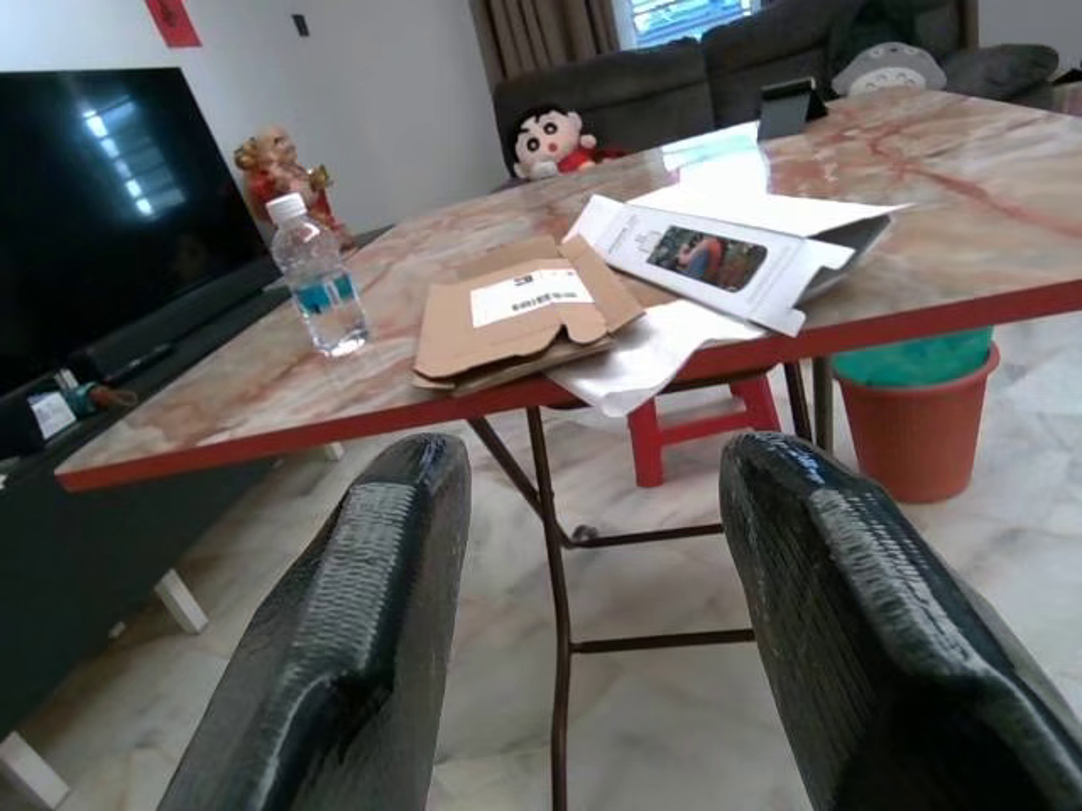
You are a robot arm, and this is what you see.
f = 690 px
**Hey, how wide's the bottle? Give it in centimetres. No need to be exact.**
5 centimetres

**If you measured the bottle with a tape, what would you get along its longest side? Give it in centimetres. No need to be exact.**
14 centimetres

**What's the distance from my viewpoint to the bottle? Give it in centimetres. No need to be exact.**
56 centimetres

